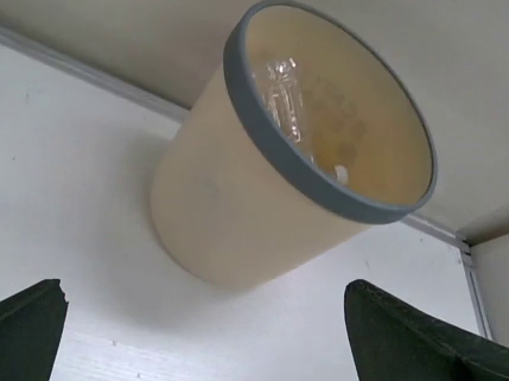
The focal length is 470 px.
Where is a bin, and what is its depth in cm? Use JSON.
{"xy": [243, 204], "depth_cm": 41.7}
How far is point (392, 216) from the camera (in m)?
0.39
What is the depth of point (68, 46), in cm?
61.9
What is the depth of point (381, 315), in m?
0.12
